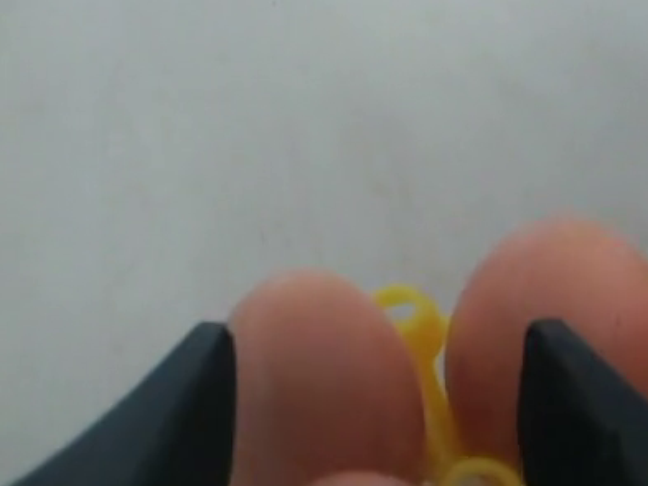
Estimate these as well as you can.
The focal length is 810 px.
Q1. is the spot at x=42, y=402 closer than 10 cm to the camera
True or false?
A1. False

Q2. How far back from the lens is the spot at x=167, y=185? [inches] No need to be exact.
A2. 12 in

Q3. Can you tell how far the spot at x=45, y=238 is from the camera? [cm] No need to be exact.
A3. 28 cm

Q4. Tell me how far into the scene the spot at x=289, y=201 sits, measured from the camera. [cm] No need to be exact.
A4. 28 cm

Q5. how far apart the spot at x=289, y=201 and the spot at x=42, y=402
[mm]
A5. 99 mm

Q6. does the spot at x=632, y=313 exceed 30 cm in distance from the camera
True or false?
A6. False

